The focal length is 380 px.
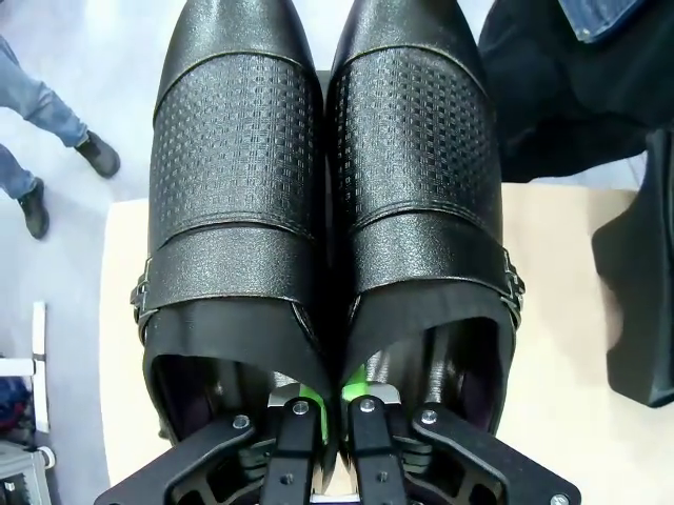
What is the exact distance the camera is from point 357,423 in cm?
9.7

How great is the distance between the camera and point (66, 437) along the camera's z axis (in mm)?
1081

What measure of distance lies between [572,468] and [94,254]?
1.509 meters

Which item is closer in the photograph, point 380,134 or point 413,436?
point 413,436

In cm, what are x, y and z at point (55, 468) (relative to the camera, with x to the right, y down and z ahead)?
(-110.9, 83.0, 104.0)

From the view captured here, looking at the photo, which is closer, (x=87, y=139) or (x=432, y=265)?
(x=432, y=265)

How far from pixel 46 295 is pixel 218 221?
1566 mm

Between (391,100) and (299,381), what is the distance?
0.098 m

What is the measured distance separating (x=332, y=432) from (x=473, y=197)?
0.297 feet

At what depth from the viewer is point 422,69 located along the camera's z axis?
0.415 feet

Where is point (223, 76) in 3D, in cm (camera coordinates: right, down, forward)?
(-4.1, -6.6, 12.3)

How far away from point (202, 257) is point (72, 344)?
1458 millimetres

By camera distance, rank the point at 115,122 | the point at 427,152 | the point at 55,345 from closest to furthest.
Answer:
the point at 427,152, the point at 55,345, the point at 115,122

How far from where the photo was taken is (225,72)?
0.404 ft

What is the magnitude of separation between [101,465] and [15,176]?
1152 mm

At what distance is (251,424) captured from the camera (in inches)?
3.86

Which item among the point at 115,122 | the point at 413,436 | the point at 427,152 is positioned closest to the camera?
the point at 413,436

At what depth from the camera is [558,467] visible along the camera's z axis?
28.5 cm

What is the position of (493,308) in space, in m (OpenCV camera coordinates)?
(0.048, 0.016, 0.110)

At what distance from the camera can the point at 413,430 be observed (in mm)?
98

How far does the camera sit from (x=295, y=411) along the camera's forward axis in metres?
0.101

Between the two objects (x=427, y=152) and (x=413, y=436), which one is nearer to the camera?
(x=413, y=436)

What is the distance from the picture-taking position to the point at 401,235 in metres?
0.116
